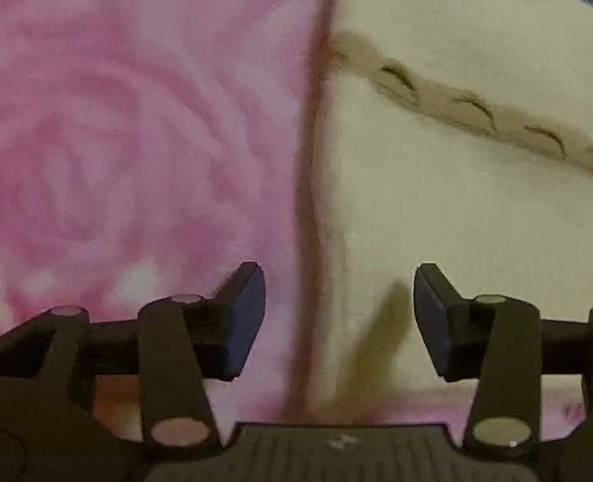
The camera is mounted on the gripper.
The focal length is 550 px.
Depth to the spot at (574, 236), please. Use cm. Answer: The depth is 20.9 cm.
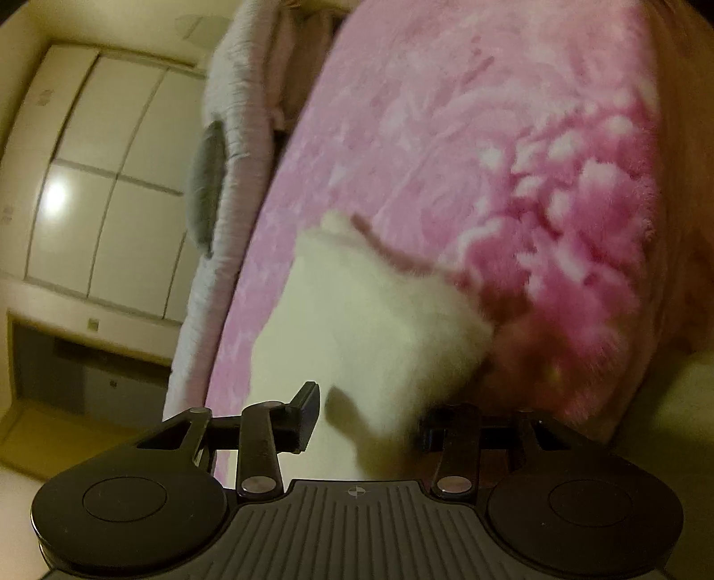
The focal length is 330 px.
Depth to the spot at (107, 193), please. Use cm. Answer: The depth is 161.6 cm.
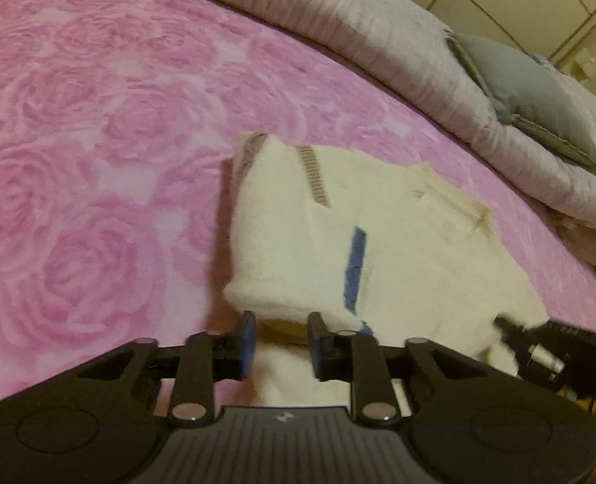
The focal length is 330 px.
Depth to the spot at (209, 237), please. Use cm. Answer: The depth is 24.3 cm.
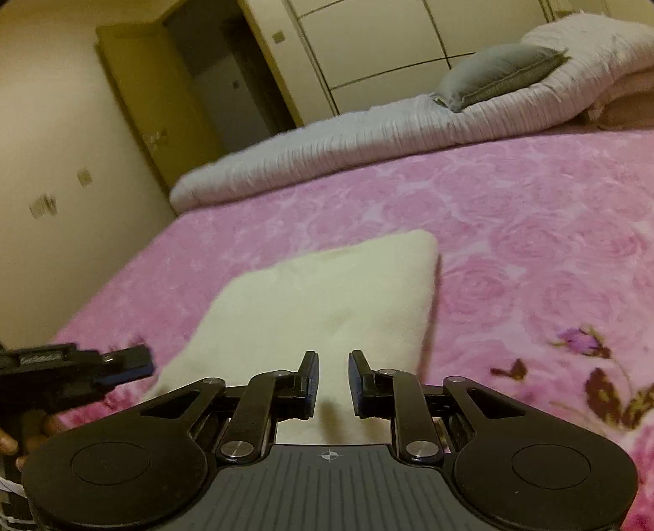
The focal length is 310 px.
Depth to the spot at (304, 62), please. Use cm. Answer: The depth is 180.3 cm.
